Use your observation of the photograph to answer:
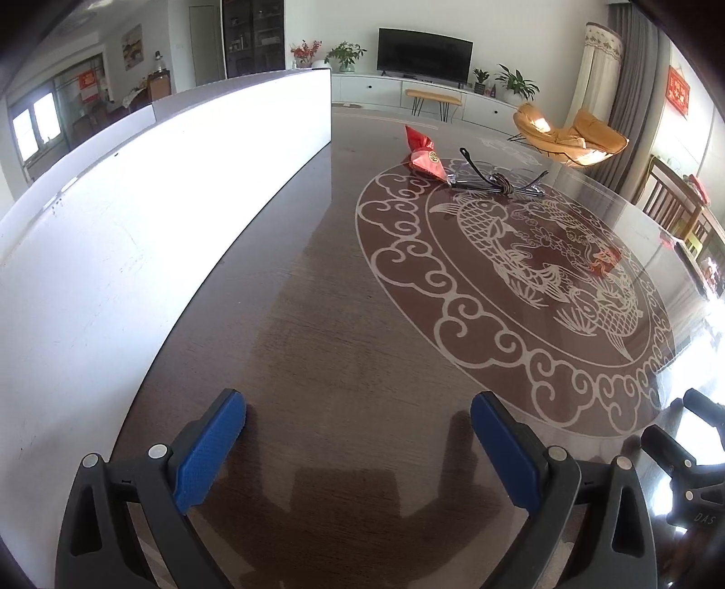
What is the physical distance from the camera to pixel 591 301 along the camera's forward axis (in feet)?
0.535

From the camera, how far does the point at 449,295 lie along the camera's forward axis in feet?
0.522

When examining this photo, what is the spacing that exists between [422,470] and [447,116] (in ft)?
9.267

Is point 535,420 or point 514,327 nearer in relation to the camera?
point 535,420

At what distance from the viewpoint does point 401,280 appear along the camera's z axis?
16.4 centimetres

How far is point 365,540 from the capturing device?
8.4cm

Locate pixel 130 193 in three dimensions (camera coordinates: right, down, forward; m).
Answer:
(-0.097, -0.053, 0.083)

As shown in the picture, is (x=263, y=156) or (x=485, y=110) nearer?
(x=263, y=156)

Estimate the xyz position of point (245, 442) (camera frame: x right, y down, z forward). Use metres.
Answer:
(-0.048, 0.056, 0.106)

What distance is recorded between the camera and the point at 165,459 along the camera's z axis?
6.0 centimetres

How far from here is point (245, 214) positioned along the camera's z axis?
0.186 meters

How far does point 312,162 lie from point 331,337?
21.9 cm

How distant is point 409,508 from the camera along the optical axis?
0.303 feet

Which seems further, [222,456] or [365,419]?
[365,419]

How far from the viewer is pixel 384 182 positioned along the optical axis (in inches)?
9.44

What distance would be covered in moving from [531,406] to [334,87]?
10.000ft

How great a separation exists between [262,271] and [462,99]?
2.762 metres
